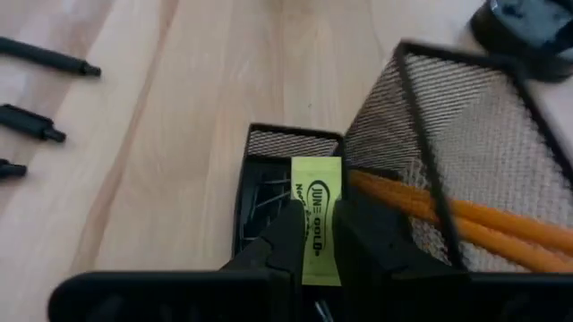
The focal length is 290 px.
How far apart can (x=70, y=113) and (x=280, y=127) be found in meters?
0.13

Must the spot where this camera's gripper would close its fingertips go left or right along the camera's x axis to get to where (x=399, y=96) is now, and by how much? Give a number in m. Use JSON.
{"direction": "right", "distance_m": 0.032}

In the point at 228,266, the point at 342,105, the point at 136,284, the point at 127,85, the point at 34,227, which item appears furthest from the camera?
the point at 342,105

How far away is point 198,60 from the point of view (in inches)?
8.47

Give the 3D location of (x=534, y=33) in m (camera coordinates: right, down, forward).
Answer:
(0.255, -0.133, 0.298)

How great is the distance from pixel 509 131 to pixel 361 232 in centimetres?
8.8

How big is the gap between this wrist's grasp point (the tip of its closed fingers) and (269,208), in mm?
49

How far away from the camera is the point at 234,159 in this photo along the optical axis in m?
0.18

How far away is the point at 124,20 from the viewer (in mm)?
220

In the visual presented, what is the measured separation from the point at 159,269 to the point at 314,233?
8.9 centimetres

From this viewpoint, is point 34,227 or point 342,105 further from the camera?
point 342,105

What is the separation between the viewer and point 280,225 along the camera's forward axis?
0.08 m

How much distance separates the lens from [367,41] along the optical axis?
0.902 feet

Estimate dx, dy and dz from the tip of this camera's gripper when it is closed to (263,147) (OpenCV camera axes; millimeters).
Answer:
(-24, -27, 49)

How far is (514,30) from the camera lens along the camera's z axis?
29.1 cm

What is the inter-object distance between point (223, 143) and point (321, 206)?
0.10 metres

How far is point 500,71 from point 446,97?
22 mm

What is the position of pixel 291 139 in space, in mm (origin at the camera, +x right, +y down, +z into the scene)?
(2, -12, 153)

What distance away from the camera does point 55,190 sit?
148 mm

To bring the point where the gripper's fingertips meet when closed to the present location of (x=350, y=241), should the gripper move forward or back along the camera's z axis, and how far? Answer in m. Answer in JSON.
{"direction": "back", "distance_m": 0.031}

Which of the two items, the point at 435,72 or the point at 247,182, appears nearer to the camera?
the point at 435,72

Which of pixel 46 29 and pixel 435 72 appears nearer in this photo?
pixel 435 72

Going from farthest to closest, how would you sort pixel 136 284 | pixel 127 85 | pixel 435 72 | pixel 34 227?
1. pixel 127 85
2. pixel 34 227
3. pixel 435 72
4. pixel 136 284

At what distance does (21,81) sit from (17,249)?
106mm

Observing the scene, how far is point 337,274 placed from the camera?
0.309 ft

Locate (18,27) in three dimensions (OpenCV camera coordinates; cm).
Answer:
(-18.1, -9.1, 19.5)

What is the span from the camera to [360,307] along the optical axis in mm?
74
